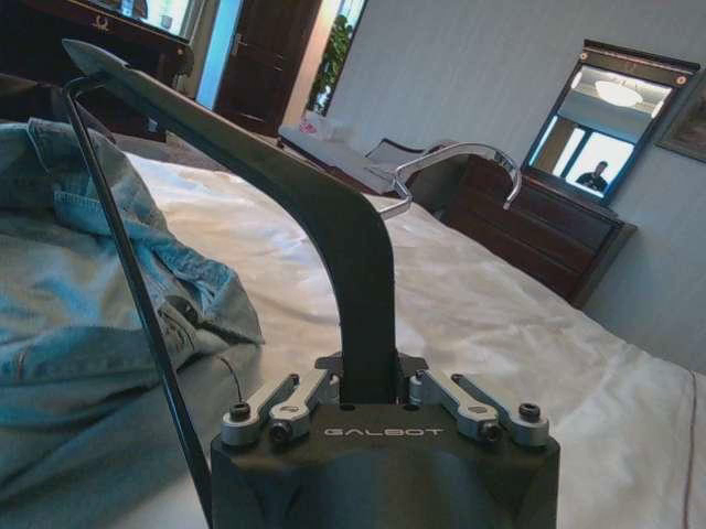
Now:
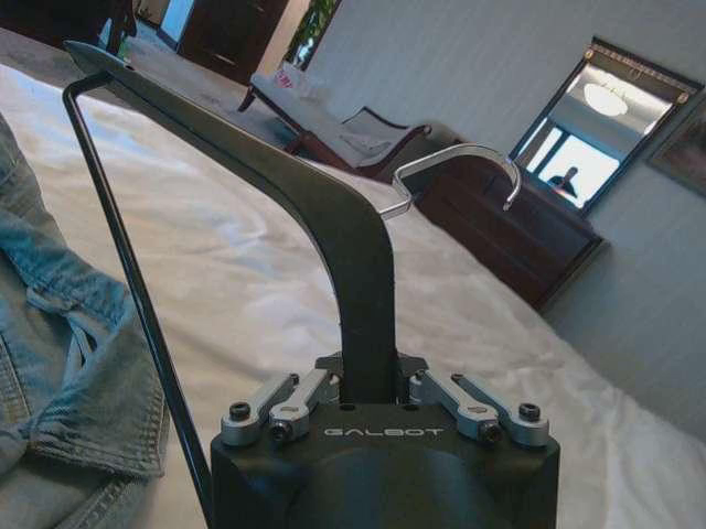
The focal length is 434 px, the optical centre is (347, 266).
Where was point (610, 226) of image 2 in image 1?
[634, 210]
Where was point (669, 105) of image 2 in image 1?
[669, 89]
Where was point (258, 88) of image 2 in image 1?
[286, 138]
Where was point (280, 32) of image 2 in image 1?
[300, 85]
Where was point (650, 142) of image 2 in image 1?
[658, 125]
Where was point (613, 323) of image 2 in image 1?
[655, 303]
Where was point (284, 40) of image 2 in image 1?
[303, 91]
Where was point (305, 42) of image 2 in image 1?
[322, 90]
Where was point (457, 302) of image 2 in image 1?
[467, 280]
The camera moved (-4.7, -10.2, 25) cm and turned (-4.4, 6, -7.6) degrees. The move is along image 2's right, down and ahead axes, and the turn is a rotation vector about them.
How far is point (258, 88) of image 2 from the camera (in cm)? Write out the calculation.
Same point in image 1: (286, 138)
Lens distortion: small
Without the rotation = (286, 138) rotated by (4.4, -6, 7.6) degrees = (257, 88)
Parallax in x = 257 - 258 = -1 px, too small to triangulate
Depth by eye ≈ 382.1 cm
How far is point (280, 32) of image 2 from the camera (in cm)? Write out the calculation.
Same point in image 1: (300, 85)
Lens distortion: small
Without the rotation = (300, 85) rotated by (4.4, -6, 7.6) degrees = (279, 34)
Parallax in y = 34 - 32 = 2 px, too small to triangulate
Depth by eye ≈ 498.5 cm
